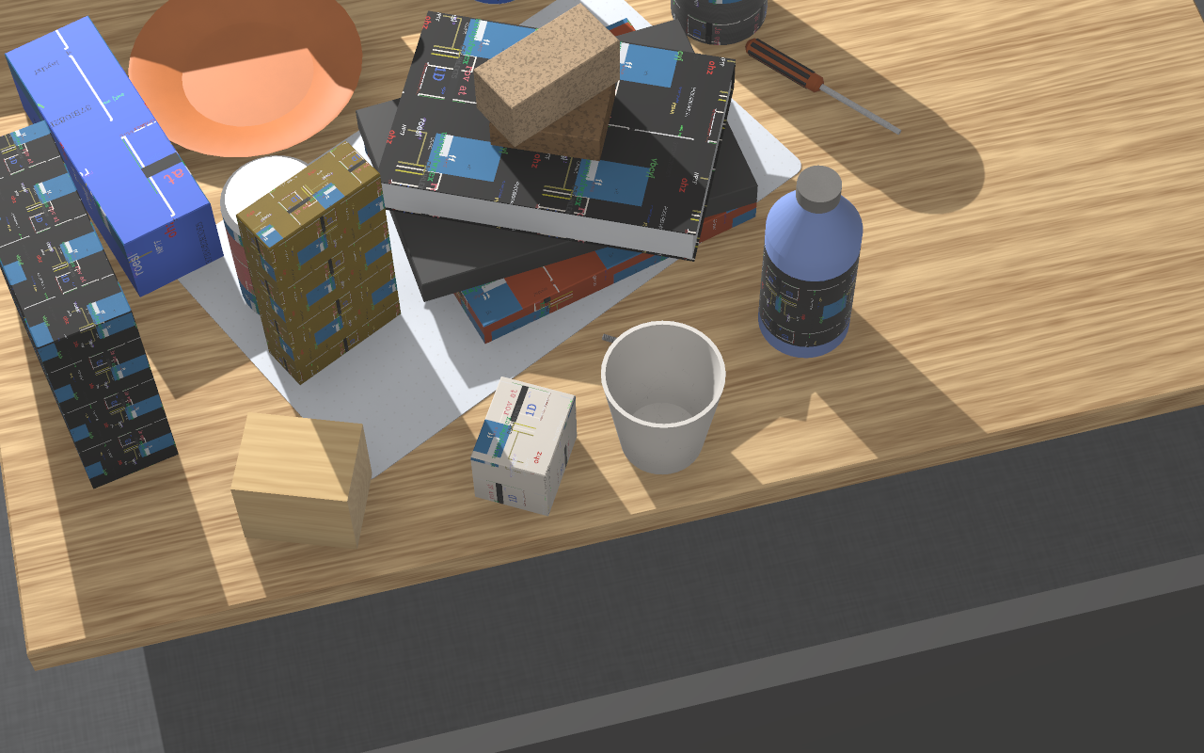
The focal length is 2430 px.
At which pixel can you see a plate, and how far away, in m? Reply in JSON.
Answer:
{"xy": [245, 72], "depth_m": 1.863}

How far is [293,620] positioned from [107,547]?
0.743 m

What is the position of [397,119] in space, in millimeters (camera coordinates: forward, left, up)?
(1742, 147, 185)

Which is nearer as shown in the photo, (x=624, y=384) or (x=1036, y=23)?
(x=624, y=384)

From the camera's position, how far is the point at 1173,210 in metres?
1.794

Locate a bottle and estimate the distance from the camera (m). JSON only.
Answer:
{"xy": [810, 266], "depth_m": 1.631}

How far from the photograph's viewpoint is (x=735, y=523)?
2.441 meters

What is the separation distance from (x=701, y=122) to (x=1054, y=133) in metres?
0.287

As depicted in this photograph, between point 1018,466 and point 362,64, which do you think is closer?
point 362,64

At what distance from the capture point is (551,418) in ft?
5.383

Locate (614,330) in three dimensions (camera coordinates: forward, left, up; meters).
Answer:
(1.744, -0.009, 0.033)

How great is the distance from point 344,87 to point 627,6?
233 mm

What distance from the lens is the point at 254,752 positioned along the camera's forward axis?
91.31 inches

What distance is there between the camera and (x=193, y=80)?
1.860 metres

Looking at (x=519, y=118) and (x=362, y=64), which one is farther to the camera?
(x=362, y=64)

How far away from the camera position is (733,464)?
5.536 feet

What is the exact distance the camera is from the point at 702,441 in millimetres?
1665

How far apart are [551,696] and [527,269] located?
0.719 meters

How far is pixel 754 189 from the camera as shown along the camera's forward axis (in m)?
1.755
